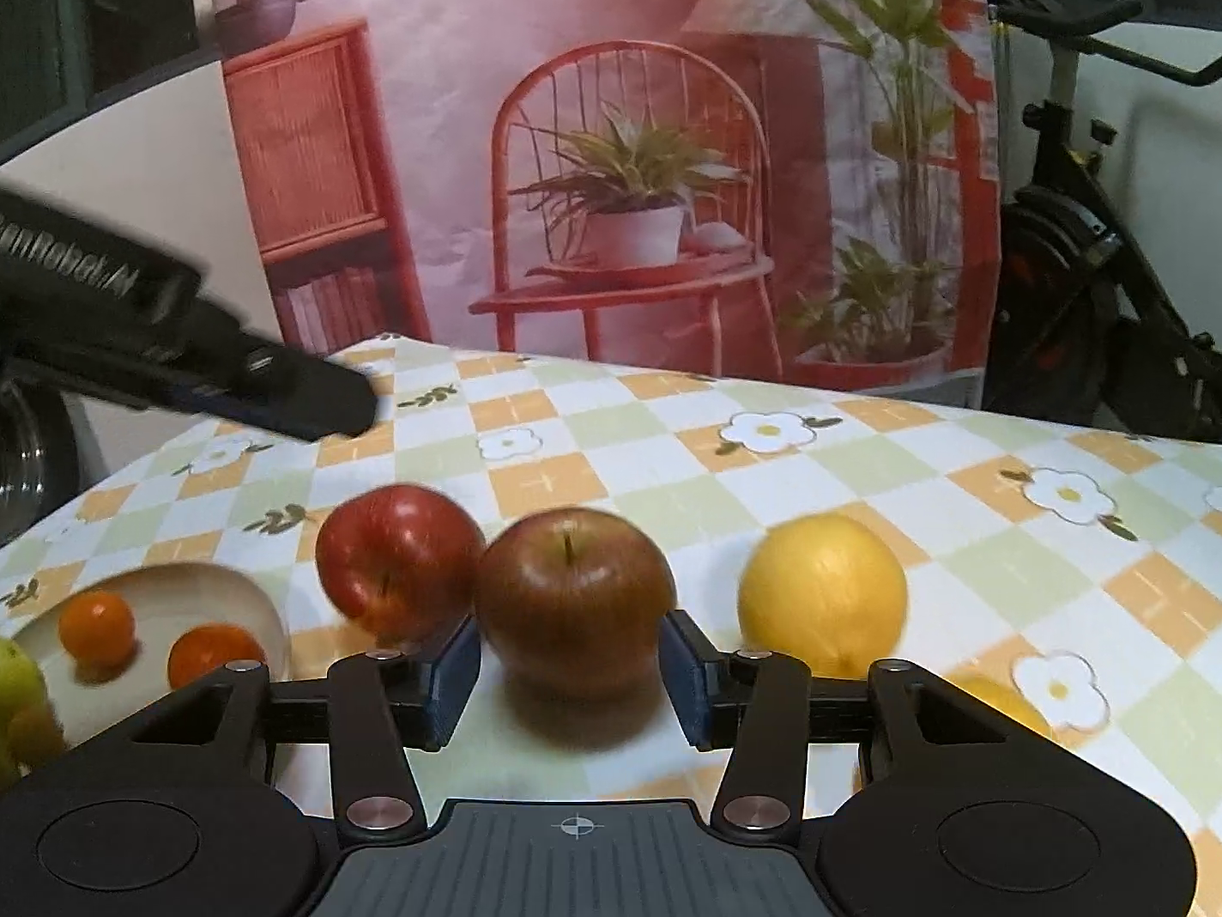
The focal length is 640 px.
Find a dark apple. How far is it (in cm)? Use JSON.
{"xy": [573, 605], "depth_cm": 18.2}
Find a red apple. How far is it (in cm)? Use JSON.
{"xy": [396, 556], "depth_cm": 21.8}
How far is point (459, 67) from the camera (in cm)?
70.4
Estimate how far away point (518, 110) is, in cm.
74.7
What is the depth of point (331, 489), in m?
0.368
